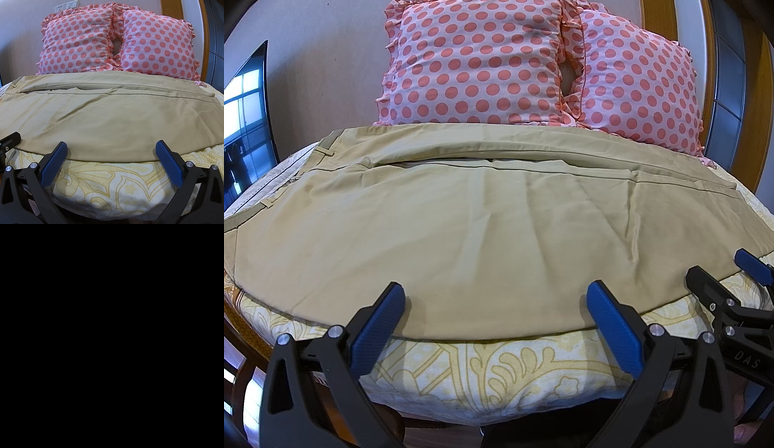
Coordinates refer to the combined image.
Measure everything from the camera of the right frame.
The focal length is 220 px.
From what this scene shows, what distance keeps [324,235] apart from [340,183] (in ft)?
0.33

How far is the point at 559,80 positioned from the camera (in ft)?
1.43

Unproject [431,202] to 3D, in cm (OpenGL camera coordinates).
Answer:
(-6.1, 1.9, -19.1)

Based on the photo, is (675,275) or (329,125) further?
(329,125)

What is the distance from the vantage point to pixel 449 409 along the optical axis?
0.07 metres

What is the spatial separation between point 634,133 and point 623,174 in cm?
27.5

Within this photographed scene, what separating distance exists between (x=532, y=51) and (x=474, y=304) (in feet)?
1.68

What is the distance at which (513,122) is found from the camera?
1.434 feet

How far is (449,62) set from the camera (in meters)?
0.38

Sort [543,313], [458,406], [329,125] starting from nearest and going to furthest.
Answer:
1. [458,406]
2. [543,313]
3. [329,125]

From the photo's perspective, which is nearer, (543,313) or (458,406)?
(458,406)

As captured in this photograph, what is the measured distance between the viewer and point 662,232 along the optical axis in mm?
158

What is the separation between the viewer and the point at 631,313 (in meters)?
0.07

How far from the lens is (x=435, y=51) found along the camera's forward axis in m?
0.37

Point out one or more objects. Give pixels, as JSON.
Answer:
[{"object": "dark TV screen", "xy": [244, 124]}]

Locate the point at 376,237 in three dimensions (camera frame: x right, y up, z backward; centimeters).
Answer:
(-9.5, -1.0, -15.1)

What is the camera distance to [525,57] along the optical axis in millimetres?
384

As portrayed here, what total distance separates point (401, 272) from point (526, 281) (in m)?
0.08
